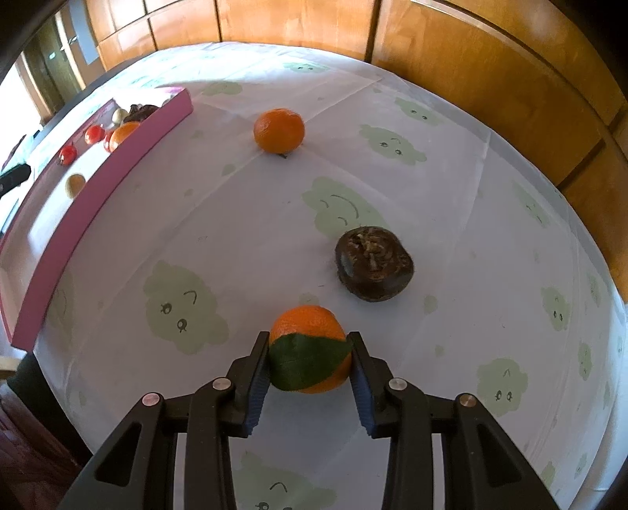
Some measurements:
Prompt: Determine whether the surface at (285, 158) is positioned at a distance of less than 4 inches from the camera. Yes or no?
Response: No

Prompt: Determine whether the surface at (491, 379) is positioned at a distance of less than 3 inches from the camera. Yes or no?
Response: No

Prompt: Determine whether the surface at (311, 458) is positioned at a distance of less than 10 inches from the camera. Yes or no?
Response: Yes

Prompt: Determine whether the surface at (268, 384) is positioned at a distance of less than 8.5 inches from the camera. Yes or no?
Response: Yes

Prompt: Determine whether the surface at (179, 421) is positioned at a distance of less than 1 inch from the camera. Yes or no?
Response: No

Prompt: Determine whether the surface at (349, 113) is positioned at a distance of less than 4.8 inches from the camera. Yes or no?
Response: No

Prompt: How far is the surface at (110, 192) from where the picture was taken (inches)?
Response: It's roughly 5.9 inches from the lens.

